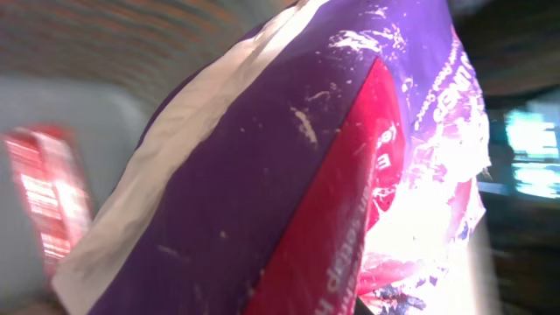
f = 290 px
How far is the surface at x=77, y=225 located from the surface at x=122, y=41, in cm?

~23.1 cm

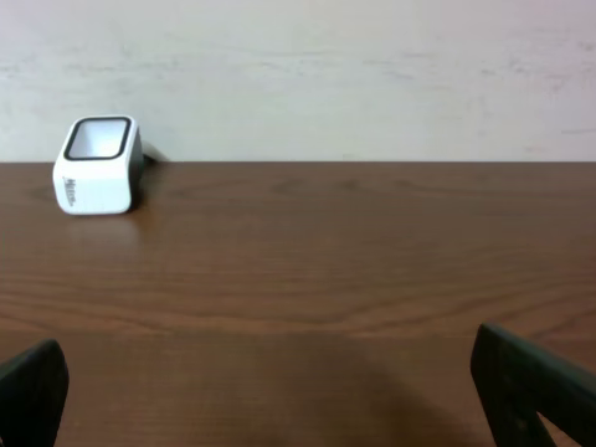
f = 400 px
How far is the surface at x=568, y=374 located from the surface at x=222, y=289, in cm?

~31.0 cm

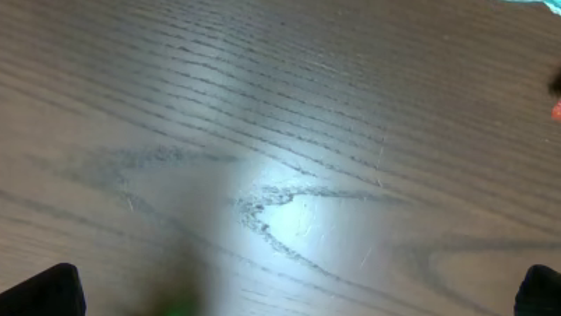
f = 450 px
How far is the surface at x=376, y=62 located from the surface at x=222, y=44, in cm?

~8.1 cm

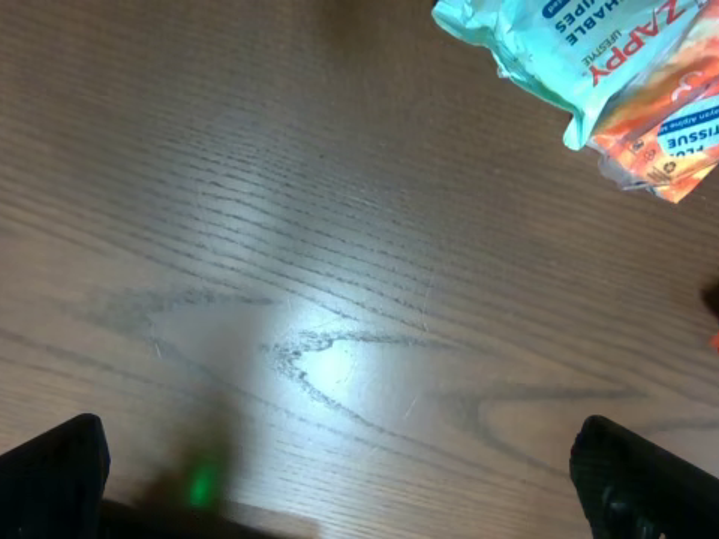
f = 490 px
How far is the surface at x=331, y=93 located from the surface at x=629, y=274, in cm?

~17.8 cm

